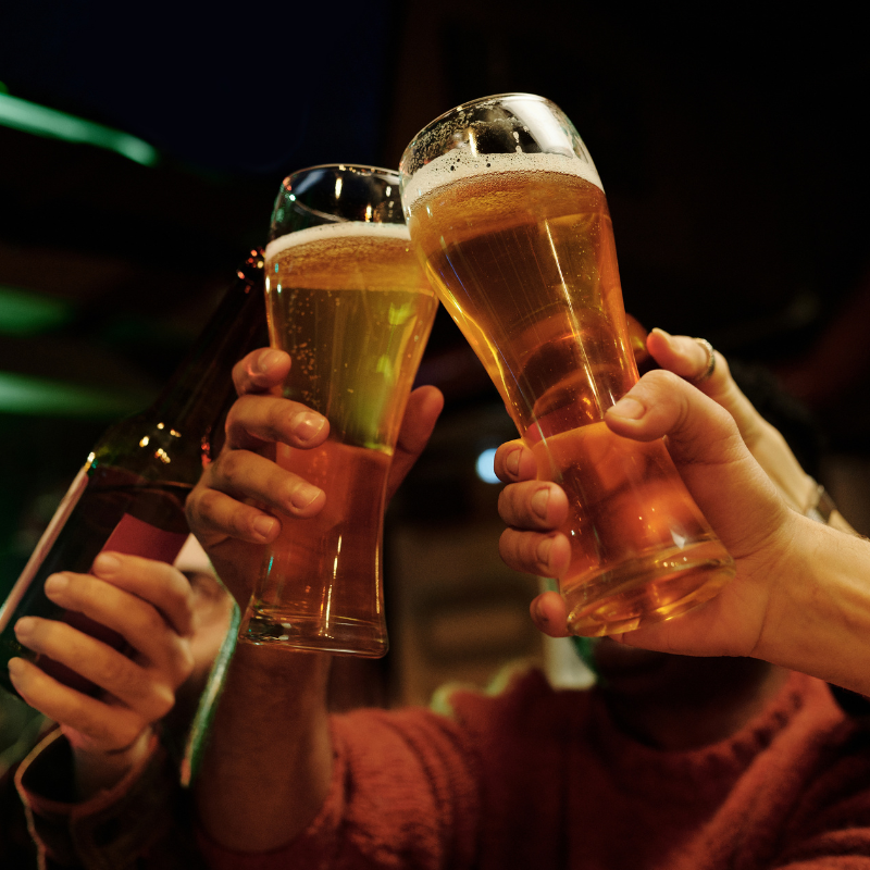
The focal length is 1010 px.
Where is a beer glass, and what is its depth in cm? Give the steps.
Pixel: (557, 346)
Edges: (465, 107), (657, 620)
Size in the image = √((657 − 465)² + (620 − 107)²) = 548 px
Physical size ≈ 20.0 cm
Distance = focal length × physical size / size in the image = 1010 × 20.0 / 548 = 36.9 cm
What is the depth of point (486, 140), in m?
0.370
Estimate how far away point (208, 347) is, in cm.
48.9
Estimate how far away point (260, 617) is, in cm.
38.5
